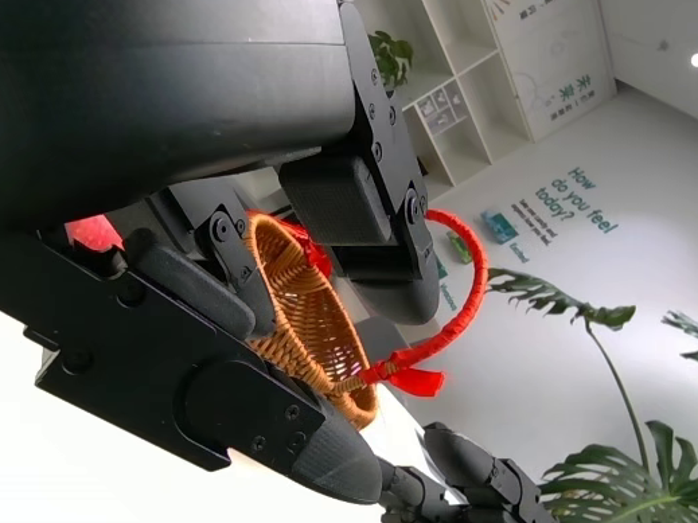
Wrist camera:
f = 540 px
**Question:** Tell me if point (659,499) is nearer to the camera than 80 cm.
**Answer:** no

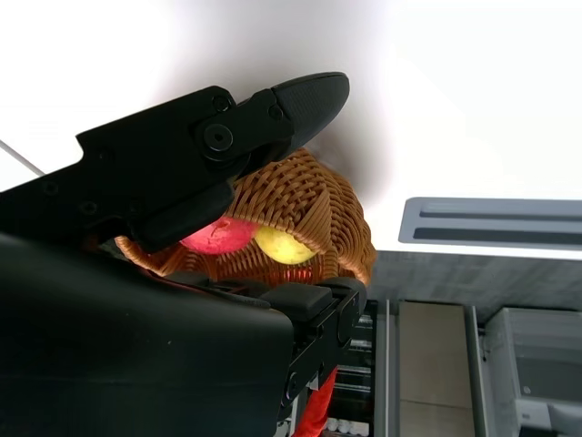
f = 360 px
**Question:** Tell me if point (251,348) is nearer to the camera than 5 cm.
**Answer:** no

